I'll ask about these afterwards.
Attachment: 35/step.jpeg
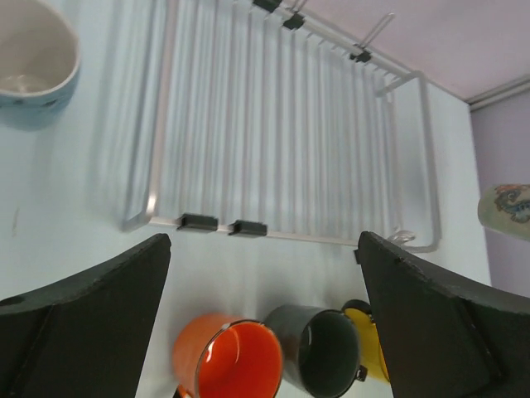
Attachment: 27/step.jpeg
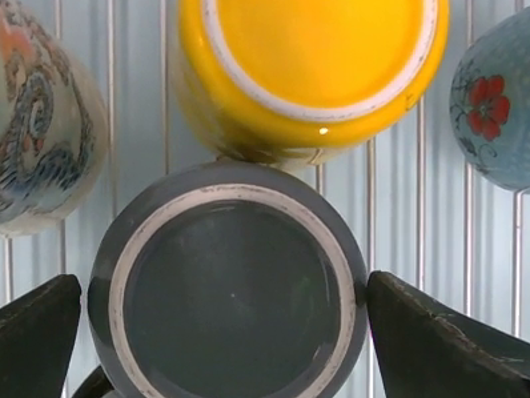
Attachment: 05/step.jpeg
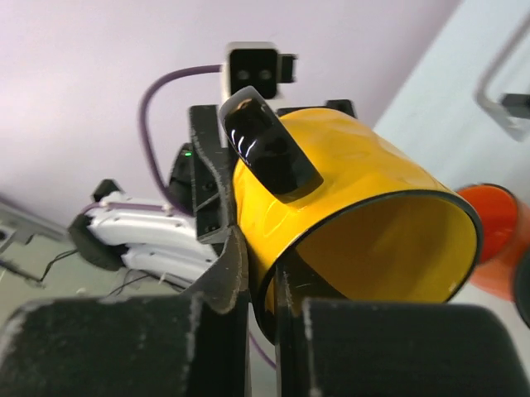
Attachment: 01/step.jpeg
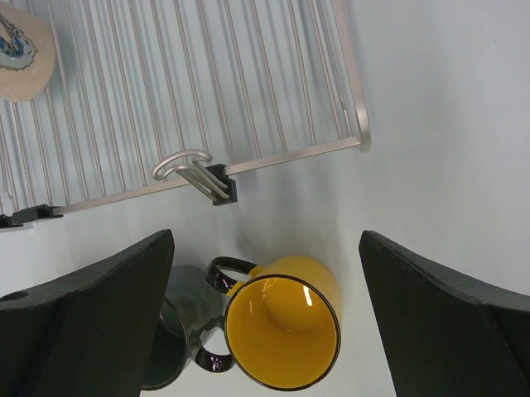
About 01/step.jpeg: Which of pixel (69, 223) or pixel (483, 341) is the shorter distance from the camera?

Pixel (483, 341)

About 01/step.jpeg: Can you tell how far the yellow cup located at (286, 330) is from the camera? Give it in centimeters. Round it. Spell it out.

Thirty-one centimetres

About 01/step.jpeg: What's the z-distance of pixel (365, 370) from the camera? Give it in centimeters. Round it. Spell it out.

Thirty centimetres

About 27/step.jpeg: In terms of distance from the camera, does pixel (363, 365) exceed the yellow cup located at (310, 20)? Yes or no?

Yes

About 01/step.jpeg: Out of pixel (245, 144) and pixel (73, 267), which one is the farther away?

Pixel (73, 267)

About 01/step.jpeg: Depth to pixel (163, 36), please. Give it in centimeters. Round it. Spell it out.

Thirty-five centimetres

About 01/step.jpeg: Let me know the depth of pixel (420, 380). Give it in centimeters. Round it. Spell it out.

Nine centimetres

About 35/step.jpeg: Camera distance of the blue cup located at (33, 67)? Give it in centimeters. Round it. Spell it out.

Thirty centimetres

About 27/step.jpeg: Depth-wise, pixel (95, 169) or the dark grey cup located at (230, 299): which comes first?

The dark grey cup located at (230, 299)

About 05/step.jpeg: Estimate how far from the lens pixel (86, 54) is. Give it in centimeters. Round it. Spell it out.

Sixty-three centimetres

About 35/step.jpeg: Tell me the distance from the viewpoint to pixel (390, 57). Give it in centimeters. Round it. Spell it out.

Sixty-seven centimetres

